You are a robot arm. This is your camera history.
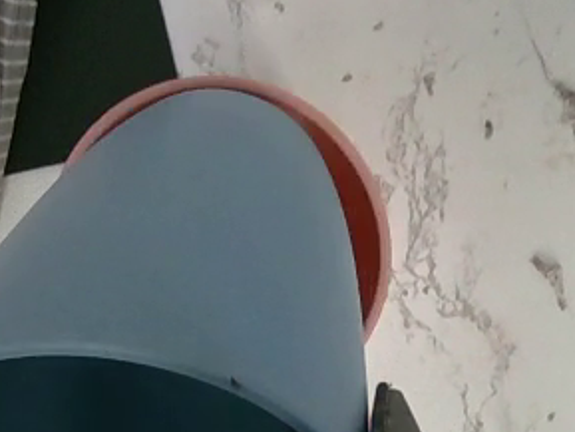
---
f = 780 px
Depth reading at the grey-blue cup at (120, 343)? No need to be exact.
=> Approximately 0.10 meters
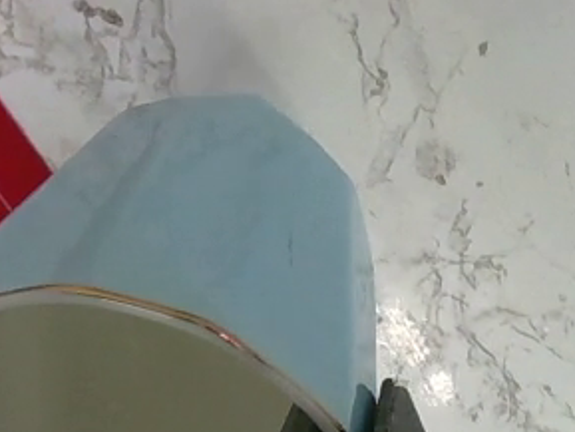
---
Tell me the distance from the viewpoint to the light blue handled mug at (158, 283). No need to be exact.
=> Approximately 0.11 meters
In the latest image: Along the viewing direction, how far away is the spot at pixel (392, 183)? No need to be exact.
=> Approximately 0.26 meters
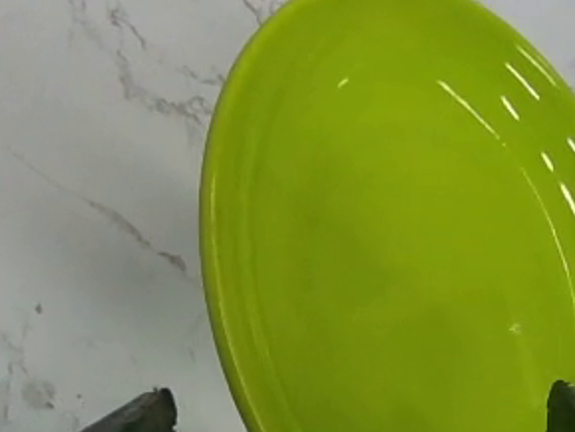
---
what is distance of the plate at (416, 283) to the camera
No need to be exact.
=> Approximately 0.19 meters
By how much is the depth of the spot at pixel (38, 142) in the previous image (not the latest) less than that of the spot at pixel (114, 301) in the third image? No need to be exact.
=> 0.09 meters
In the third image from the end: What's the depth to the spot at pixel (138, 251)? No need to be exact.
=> Approximately 0.12 meters
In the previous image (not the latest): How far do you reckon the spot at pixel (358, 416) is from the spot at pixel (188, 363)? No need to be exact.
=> Approximately 0.05 meters
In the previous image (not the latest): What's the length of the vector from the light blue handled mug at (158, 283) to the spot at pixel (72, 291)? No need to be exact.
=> Approximately 0.01 meters
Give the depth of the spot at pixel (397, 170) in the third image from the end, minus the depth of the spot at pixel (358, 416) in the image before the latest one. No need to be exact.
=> 0.20 meters
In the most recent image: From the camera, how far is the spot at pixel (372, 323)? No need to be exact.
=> Approximately 0.18 meters
